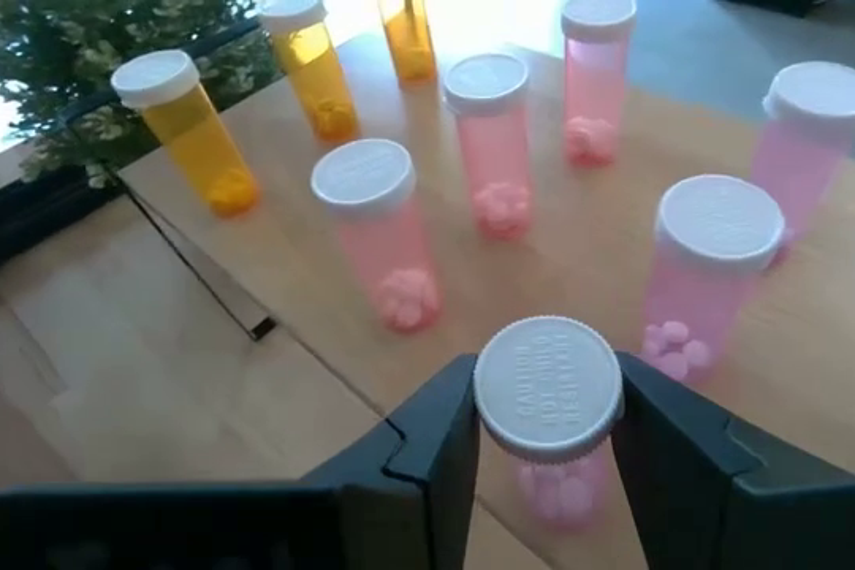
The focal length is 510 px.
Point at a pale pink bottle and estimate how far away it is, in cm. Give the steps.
Pixel: (361, 174)
Opposite edges: (345, 255), (419, 218)
Apparent span = sqrt((419 - 345)^2 + (255 - 218)^2) = 83 px
True span ≈ 2.3 cm
Depth = focal length * true span / apparent span = 510 * 2.3 / 83 = 14.1 cm
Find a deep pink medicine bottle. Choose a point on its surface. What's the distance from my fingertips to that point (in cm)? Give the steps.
Where the fingertips would meet: pixel (551, 373), depth ≈ 10.9 cm
Deep pink medicine bottle: pixel (548, 369), depth ≈ 9.0 cm
Ahead = object depth - fingertip depth = 9.0 - 10.9 = -1.9 cm
Right of the fingertips ≈ -0.2 cm
Down from the fingertips ≈ -0.4 cm
Straight-line distance = sqrt(ahead^2 + right^2 + down^2) = sqrt((-1.9)^2 + (-0.2)^2 + (-0.4)^2) = 2.0 cm
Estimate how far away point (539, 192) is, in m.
0.212
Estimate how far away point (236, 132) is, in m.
0.257
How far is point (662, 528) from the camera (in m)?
0.078
